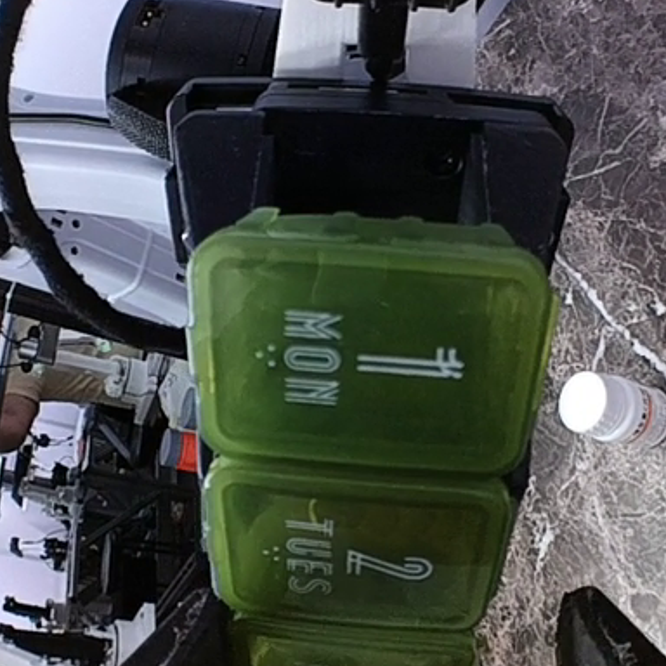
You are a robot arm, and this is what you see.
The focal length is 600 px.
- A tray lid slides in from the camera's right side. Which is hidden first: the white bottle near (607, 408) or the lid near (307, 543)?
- the white bottle
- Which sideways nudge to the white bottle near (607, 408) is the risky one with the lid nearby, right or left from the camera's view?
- left
